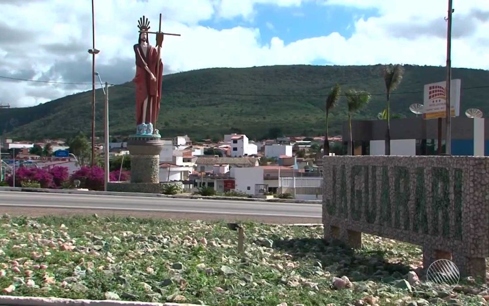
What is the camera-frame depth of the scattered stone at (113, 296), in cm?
761.7
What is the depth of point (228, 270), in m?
9.48
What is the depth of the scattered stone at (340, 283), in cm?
903.1
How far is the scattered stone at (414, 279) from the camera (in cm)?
1010.9
